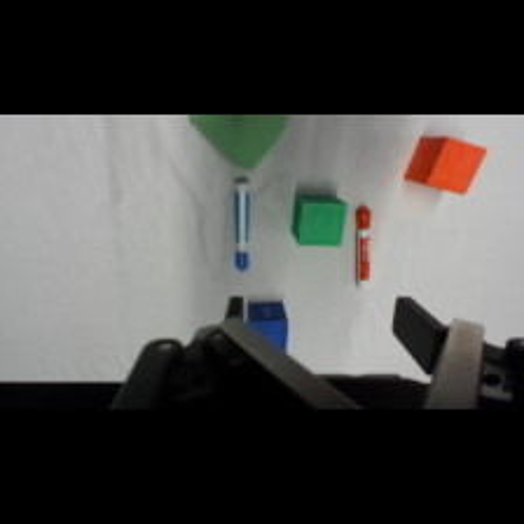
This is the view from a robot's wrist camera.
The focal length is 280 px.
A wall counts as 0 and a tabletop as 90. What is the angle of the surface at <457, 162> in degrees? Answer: Approximately 86°.
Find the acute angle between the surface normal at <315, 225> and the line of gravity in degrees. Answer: Approximately 1°.
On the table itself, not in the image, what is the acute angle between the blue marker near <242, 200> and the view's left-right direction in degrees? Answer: Approximately 88°.
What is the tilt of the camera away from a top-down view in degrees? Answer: Approximately 21°.
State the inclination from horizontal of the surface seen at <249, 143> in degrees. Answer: Approximately 41°.
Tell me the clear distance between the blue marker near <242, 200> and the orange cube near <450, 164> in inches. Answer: Approximately 8 in.
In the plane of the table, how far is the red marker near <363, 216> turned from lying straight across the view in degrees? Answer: Approximately 83°.
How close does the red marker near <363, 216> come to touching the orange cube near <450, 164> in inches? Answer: Approximately 2 in.
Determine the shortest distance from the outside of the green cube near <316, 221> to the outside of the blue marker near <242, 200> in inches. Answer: Approximately 2 in.
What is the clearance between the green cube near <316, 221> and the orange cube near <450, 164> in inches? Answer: Approximately 4 in.
